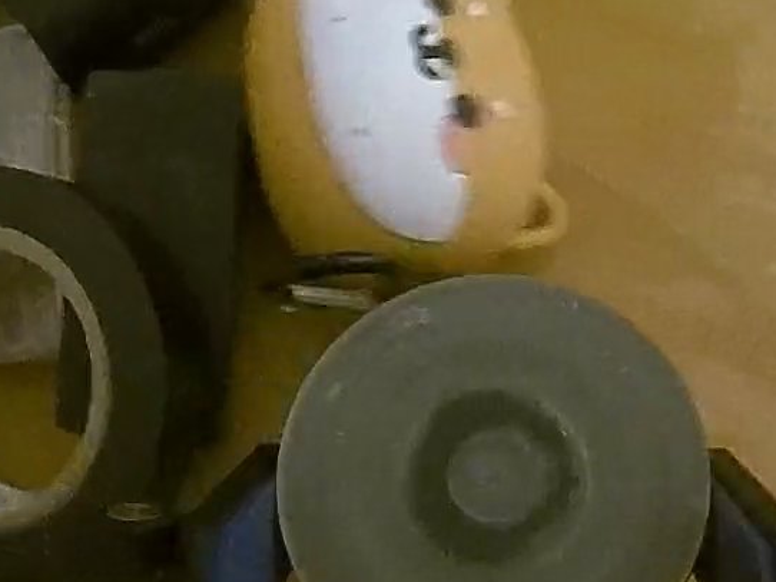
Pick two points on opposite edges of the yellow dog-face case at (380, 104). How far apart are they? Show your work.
Actual size ≈ 5.2 cm
Opposite edges: (251, 127), (538, 76)
Apparent size = √((538 − 251)² + (127 − 76)²) = 291 px
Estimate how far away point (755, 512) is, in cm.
10.8
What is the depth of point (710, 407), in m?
0.20
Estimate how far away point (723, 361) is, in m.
0.21
